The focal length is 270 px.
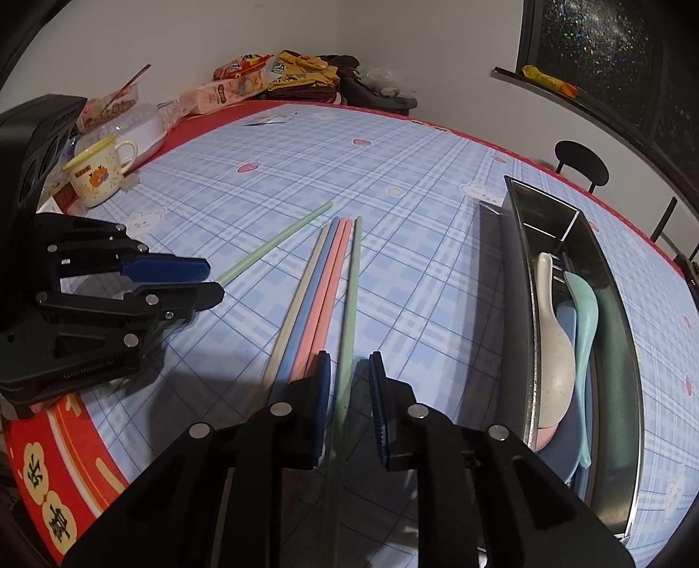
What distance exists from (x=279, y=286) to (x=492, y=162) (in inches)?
14.52

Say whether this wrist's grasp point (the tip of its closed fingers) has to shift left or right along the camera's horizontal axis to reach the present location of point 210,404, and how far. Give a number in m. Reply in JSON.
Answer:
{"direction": "left", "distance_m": 0.071}

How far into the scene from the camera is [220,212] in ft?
0.719

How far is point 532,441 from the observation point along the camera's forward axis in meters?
0.069

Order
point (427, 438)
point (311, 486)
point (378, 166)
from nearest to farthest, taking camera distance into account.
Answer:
point (427, 438), point (311, 486), point (378, 166)

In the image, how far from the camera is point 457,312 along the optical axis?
156 mm

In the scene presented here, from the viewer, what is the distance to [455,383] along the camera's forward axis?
12.7 cm

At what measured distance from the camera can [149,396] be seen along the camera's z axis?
0.366ft

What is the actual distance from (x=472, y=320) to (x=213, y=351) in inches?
6.06

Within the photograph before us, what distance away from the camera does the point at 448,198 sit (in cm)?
24.5

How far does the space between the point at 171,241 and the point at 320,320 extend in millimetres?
157

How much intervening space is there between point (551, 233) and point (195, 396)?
33.1 cm

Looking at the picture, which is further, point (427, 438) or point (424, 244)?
point (424, 244)

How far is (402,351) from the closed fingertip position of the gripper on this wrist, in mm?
30

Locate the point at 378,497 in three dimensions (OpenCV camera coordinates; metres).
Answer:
(0.014, 0.090, 0.091)

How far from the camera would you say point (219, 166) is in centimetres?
28.8

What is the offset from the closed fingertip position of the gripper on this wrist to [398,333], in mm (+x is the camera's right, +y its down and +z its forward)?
(27, -13, 17)

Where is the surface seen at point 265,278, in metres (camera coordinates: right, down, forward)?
(-0.053, -0.008, 0.169)

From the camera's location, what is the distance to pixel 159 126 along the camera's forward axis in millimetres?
337

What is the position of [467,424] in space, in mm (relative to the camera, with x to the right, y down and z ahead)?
(59, 66, 112)

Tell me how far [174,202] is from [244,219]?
0.107 metres

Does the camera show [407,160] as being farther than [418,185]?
Yes

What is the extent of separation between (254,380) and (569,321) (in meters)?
0.193

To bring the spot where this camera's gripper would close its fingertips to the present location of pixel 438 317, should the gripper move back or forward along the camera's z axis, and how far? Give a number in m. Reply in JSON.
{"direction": "forward", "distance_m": 0.025}

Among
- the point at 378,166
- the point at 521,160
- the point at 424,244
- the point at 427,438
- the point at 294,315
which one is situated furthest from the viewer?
the point at 521,160

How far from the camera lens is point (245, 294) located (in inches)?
6.32
